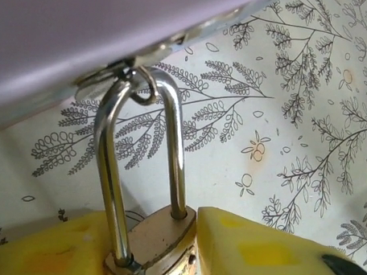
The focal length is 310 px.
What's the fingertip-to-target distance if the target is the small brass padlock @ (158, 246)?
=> 0.013m.
